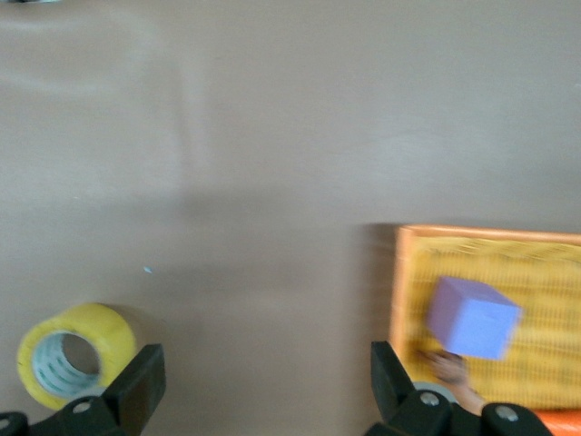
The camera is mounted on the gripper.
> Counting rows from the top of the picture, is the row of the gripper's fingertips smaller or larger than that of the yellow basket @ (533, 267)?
Larger
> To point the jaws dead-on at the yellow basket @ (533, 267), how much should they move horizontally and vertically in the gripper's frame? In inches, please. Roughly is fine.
Right 12 in and down 1 in
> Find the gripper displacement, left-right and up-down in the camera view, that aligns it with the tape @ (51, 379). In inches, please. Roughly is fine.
Left 11 in and down 6 in
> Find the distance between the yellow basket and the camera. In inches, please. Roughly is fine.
Approximately 16 in
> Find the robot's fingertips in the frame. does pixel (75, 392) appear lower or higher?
Lower
